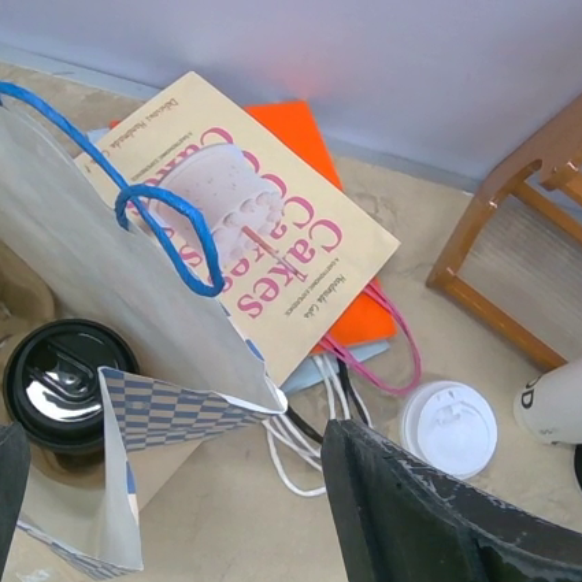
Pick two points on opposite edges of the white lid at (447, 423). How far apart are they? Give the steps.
Real span ~ 8.7 cm
Endpoints: (407, 402), (494, 449)
Apparent span = sqrt((494 - 407)**2 + (449 - 402)**2) = 99 px
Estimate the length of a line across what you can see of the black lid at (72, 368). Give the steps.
Real span ~ 8.5 cm
Endpoints: (35, 443), (94, 324)
Apparent span = sqrt((94 - 35)**2 + (443 - 324)**2) = 133 px
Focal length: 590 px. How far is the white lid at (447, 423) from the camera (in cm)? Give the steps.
Depth = focal length * real span / apparent span = 590 * 8.7 / 99 = 51.8 cm
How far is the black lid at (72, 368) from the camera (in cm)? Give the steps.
Depth = focal length * real span / apparent span = 590 * 8.5 / 133 = 37.7 cm
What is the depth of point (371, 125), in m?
0.63
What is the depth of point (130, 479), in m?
0.21
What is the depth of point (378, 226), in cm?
56.8
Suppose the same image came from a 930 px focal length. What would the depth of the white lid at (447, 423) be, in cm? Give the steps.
Depth = focal length * real span / apparent span = 930 * 8.7 / 99 = 81.7 cm
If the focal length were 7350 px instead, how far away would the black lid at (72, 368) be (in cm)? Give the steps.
Depth = focal length * real span / apparent span = 7350 * 8.5 / 133 = 469.7 cm
